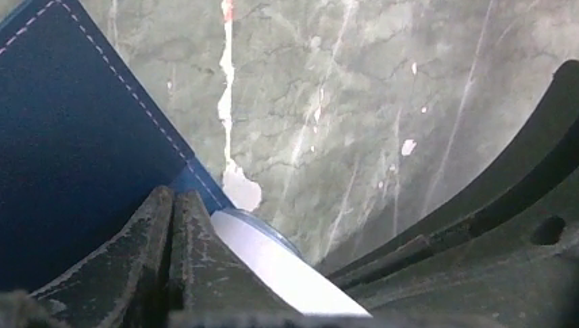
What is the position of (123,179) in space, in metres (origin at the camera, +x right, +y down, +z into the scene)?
(-0.041, 0.004, 0.139)

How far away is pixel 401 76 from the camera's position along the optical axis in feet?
0.691

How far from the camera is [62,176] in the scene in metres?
0.127

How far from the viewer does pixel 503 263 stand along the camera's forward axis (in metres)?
0.155

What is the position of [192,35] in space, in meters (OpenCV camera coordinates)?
(-0.025, -0.033, 0.147)

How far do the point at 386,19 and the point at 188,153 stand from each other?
8.7cm

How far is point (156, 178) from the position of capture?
0.146m

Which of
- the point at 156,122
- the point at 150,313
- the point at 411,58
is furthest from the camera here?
the point at 411,58

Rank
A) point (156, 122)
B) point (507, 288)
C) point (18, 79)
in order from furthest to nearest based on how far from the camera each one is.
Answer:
1. point (507, 288)
2. point (156, 122)
3. point (18, 79)

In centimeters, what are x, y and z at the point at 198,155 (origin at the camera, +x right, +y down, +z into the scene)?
(-2.5, -0.2, 15.6)

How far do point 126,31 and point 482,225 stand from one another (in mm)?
108

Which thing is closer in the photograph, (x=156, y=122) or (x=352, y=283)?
(x=156, y=122)

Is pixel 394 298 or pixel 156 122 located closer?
pixel 156 122

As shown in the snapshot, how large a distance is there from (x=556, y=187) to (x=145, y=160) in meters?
0.104

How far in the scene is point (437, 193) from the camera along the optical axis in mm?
244

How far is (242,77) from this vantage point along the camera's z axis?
16.1cm

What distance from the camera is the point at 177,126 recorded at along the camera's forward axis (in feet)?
0.491

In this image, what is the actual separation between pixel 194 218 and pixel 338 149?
0.088 meters

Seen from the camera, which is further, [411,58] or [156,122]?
[411,58]

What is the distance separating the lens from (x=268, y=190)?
0.583 feet

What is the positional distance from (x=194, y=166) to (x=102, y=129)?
0.030 meters

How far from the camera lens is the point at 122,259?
9.4 centimetres

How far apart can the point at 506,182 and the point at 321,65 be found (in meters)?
0.062
